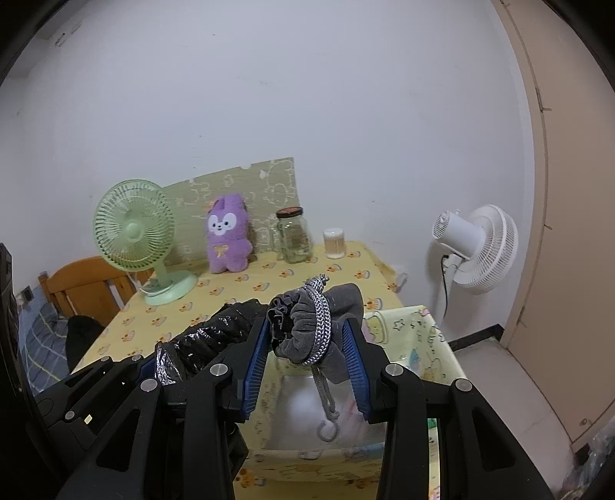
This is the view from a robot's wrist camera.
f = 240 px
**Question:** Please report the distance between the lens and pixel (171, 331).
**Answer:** 0.426 m.

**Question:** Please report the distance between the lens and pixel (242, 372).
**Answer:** 0.078 m.

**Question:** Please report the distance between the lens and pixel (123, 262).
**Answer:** 0.434 m.

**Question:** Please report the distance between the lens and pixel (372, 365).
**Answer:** 0.082 m.

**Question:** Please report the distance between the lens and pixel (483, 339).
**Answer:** 1.050 m.

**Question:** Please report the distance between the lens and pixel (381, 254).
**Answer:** 0.777 m.

